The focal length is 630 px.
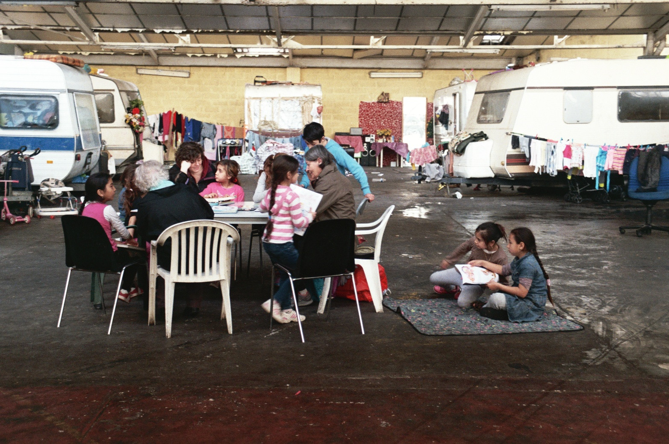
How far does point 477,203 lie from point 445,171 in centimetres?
273

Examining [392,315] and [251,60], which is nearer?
[392,315]

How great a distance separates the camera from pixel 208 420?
3.00m

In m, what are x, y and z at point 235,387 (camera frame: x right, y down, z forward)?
(-0.53, 0.88, 3.38)

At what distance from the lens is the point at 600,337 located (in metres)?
4.26

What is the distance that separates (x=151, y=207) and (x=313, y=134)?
178 cm

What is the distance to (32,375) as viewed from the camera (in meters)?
3.55

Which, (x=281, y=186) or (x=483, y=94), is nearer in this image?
(x=281, y=186)

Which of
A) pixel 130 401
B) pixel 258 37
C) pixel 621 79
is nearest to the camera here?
pixel 130 401

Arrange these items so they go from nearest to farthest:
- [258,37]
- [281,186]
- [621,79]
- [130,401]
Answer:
1. [130,401]
2. [281,186]
3. [621,79]
4. [258,37]

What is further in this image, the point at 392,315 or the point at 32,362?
the point at 392,315

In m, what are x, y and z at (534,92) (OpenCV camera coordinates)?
(3.72, -2.39, 11.76)

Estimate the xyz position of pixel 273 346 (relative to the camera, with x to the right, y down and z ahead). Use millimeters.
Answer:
(-386, 792, 4035)

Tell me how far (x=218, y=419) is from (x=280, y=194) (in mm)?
1704

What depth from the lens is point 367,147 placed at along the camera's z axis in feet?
71.9

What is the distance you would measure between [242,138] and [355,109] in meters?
4.27

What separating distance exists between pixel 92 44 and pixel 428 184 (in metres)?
10.3

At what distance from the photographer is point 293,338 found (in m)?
4.21

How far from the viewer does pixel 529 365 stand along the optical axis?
12.2ft

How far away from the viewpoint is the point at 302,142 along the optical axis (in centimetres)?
1858

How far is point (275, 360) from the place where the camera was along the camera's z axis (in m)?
3.78

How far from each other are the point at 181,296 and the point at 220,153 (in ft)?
51.7

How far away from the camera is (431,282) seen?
5.69m
